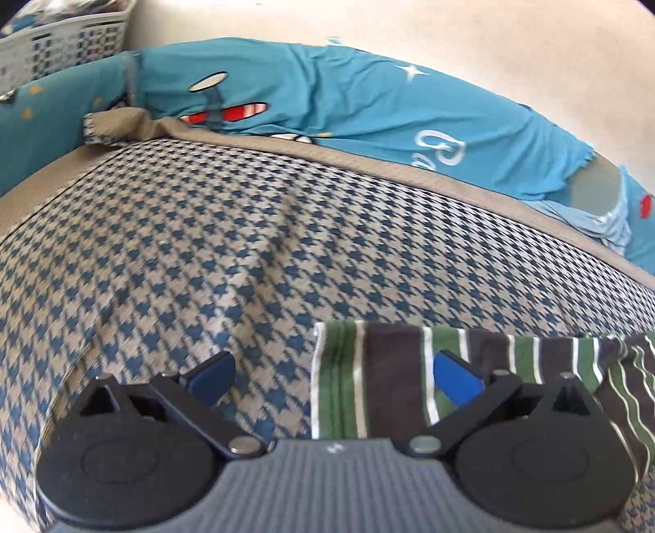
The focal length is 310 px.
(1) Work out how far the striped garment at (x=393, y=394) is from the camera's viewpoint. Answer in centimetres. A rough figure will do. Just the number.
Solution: 18
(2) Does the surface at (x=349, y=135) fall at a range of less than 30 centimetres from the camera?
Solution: nope
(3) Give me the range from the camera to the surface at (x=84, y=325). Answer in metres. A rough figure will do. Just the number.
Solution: 0.17
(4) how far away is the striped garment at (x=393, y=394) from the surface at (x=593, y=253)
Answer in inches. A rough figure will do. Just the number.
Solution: 19
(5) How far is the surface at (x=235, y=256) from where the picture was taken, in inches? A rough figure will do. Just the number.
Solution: 10
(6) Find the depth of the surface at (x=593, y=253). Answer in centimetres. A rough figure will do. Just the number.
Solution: 39
